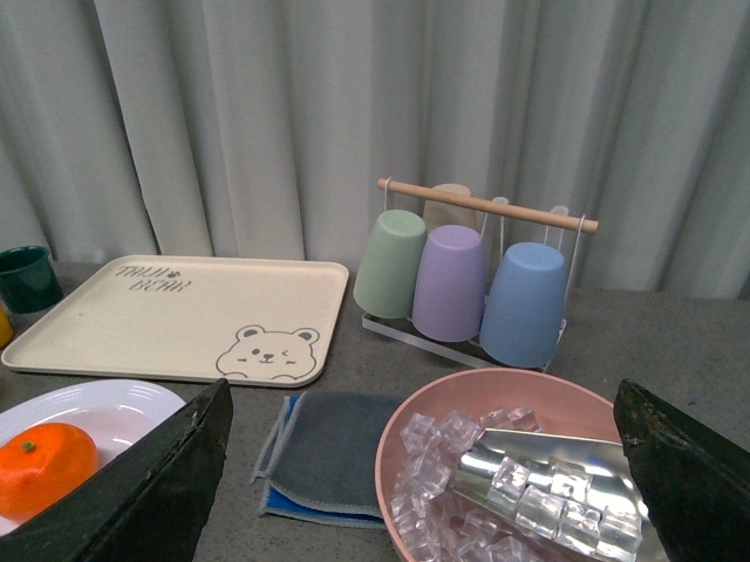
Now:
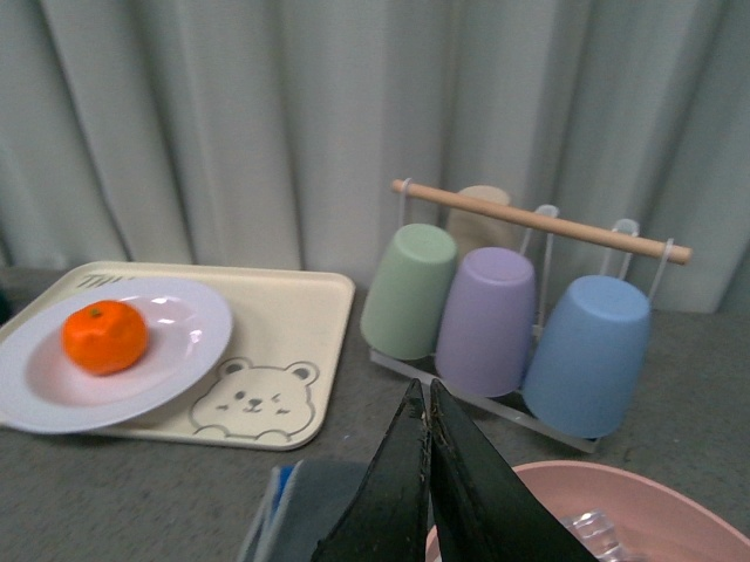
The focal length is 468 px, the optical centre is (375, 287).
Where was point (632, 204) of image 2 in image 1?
[575, 199]
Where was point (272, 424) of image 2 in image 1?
[282, 371]
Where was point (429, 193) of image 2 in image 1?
[406, 188]
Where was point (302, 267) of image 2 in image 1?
[306, 257]
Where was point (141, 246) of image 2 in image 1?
[168, 240]
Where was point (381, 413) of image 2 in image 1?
[370, 364]
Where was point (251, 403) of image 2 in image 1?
[265, 357]
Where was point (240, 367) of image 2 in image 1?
[255, 332]
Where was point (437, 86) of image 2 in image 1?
[413, 104]
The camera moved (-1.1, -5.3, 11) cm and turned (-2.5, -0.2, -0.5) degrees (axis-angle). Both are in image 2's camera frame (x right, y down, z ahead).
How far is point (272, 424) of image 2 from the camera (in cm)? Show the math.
Same point in image 1: (282, 371)
Lens distortion: small
Corrected for the turn = (282, 371) rotated by (2.5, 0.2, 0.5) degrees = (284, 349)
Parallax in y = 349 - 424 = -75 px
Pixels from centre = 349 - 287 = 62 px
Depth = (focal length * move down - pixels from centre * move ahead) / parallax = (468 * (-5.3) - 62 * 11) / (-75) = (-2480.4 - 682) / (-75) = -3162.4 / (-75) = 42.2 cm
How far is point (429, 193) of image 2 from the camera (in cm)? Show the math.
Same point in image 1: (406, 188)
Lens distortion: small
Corrected for the turn = (406, 188) rotated by (2.5, 0.2, 0.5) degrees = (409, 167)
Parallax in y = 167 - 193 = -26 px
Pixels from centre = 167 - 287 = -120 px
Depth = (focal length * move down - pixels from centre * move ahead) / parallax = (468 * (-5.3) - (-120) * 11) / (-26) = (-2480.4 - (-1320)) / (-26) = -1160.4 / (-26) = 44.6 cm
